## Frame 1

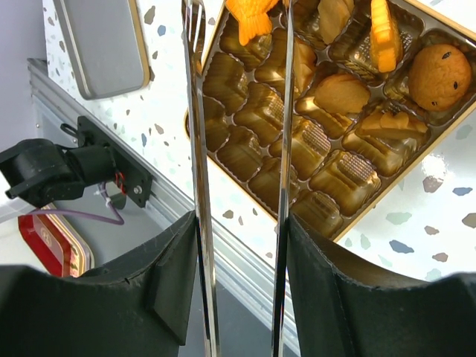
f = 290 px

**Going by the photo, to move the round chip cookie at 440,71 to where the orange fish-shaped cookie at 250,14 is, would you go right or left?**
left

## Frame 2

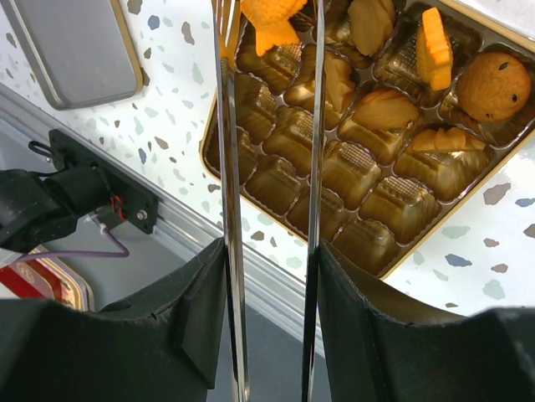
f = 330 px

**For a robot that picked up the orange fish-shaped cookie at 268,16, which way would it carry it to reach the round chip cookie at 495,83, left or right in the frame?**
right

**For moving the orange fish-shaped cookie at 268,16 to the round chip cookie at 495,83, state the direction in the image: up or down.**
down

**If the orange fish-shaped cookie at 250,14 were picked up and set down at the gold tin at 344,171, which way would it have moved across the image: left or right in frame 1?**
right

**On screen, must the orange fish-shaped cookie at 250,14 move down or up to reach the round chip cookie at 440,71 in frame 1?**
down

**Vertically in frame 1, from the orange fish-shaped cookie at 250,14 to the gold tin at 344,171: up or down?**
down

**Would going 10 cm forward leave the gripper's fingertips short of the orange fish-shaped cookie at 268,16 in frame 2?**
yes

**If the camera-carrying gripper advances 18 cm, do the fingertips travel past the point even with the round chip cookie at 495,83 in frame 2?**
yes

